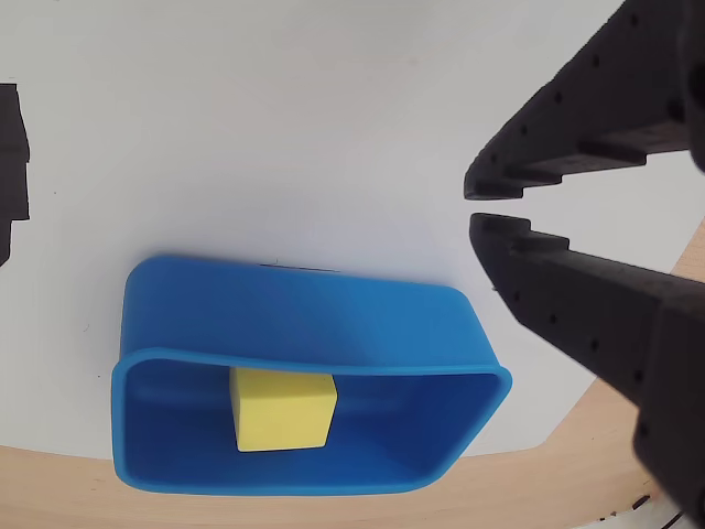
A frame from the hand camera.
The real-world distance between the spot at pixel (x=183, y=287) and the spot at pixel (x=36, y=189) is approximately 11 cm.
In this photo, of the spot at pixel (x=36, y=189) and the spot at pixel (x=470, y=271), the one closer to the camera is the spot at pixel (x=36, y=189).
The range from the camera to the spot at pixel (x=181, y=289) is 26 cm.
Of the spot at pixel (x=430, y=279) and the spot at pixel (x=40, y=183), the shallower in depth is the spot at pixel (x=40, y=183).
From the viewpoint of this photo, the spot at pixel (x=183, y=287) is 26 cm away.
